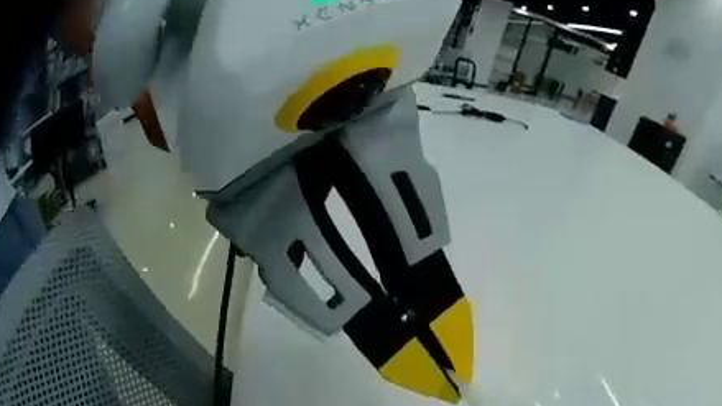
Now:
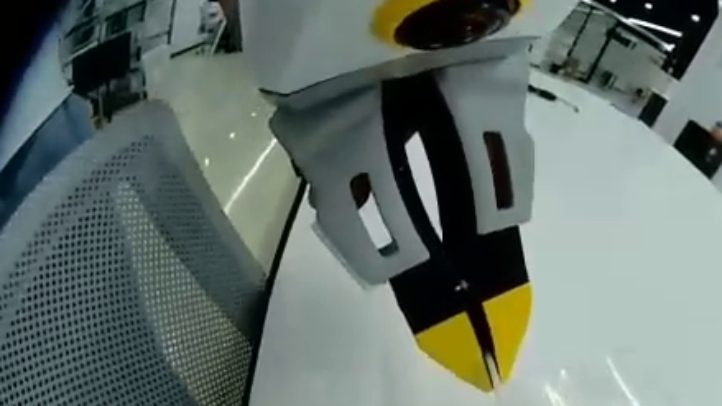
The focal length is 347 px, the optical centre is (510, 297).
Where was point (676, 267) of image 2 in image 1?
[645, 271]
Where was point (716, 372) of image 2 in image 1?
[701, 373]
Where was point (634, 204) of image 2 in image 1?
[593, 214]
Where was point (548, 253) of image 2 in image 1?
[509, 278]
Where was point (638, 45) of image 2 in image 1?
[581, 49]
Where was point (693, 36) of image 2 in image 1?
[633, 32]
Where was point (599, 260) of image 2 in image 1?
[563, 280]
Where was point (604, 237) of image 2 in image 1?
[566, 254]
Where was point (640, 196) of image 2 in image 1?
[599, 204]
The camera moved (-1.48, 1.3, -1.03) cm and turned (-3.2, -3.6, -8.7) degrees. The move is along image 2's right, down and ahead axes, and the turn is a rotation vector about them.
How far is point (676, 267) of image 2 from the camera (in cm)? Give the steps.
Match in image 1: (645, 271)
Lens distortion: too large to triangulate
Estimated depth ≈ 46.3 cm
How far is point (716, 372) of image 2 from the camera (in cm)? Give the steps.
Match in image 1: (701, 373)
Lens distortion: too large to triangulate
Estimated depth ≈ 33.6 cm
